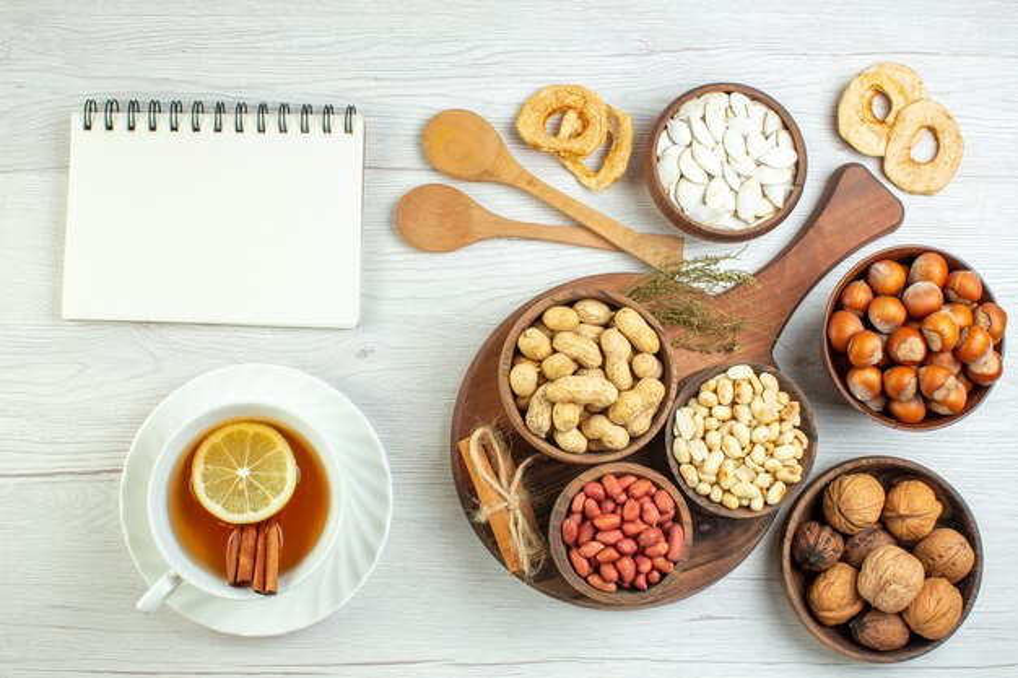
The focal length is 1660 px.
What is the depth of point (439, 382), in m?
0.952
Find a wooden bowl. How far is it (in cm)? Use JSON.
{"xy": [815, 512], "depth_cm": 94.6}
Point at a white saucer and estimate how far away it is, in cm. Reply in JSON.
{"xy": [358, 498], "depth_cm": 90.1}
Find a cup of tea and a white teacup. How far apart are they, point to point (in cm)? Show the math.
Cup of tea: at (220, 538), depth ≈ 86.8 cm
White teacup: at (161, 506), depth ≈ 84.1 cm
Gap across the image ≈ 3.2 cm
Depth gap = 86.8 - 84.1 = 2.7 cm
Straight-line distance = sqrt(gap across the image^2 + depth gap^2) = sqrt(3.2^2 + 2.7^2) = 4.2 cm
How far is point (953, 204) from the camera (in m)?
0.992
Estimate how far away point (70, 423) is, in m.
0.939
